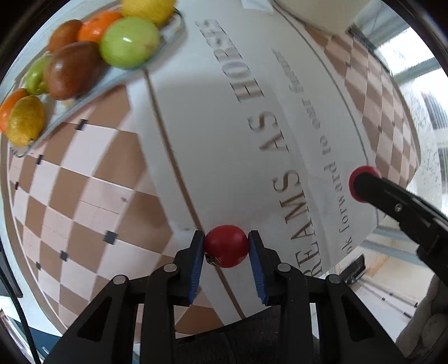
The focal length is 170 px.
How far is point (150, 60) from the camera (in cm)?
11.2
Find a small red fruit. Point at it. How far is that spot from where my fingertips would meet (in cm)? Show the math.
Where the fingertips would meet: pixel (225, 234), depth ~ 13.1 cm
Small red fruit: pixel (226, 245), depth ~ 10.3 cm
Forward = object depth - fingertip depth = 10.3 - 13.1 = -2.8 cm
Right of the fingertips ~ 0.1 cm
Down from the fingertips ~ 0.0 cm
Distance = sqrt(forward**2 + right**2 + down**2) = sqrt((-2.8)**2 + 0.1**2 + 0.0**2) = 2.8 cm
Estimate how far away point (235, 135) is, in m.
0.141
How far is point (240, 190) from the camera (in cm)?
14.2
